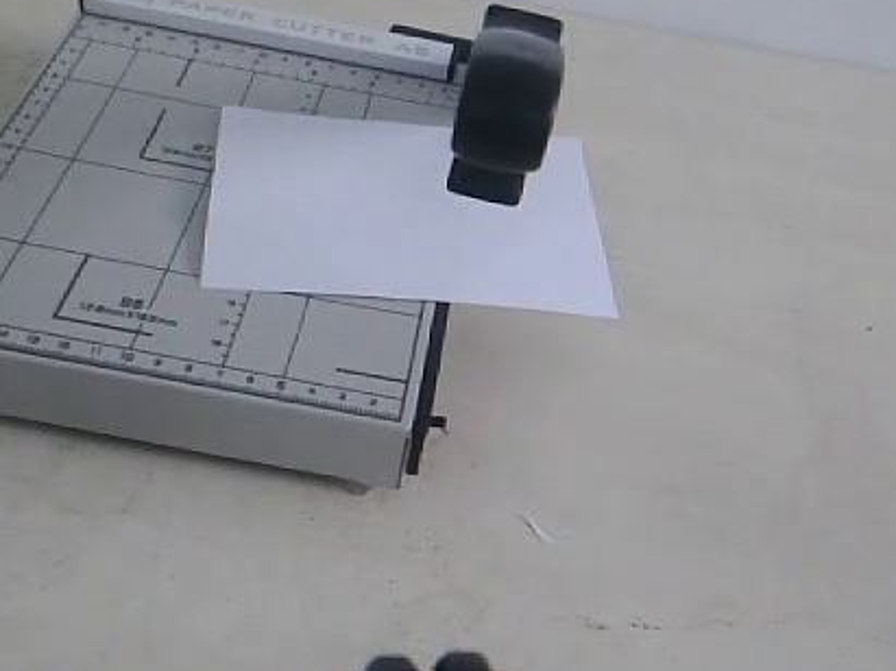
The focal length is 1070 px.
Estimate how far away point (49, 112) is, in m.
0.426
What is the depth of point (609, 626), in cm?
34.8
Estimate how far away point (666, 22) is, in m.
0.611
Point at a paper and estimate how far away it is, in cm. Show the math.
Pixel: (328, 205)
Opposite edges: (211, 197), (598, 225)
Apparent size = sqrt((598 - 211)^2 + (225 - 197)^2) = 388 px
Real size ≈ 15.0 cm
Distance from the camera = focal length * real size / apparent size = 1070 * 15.0 / 388 = 41.4 cm
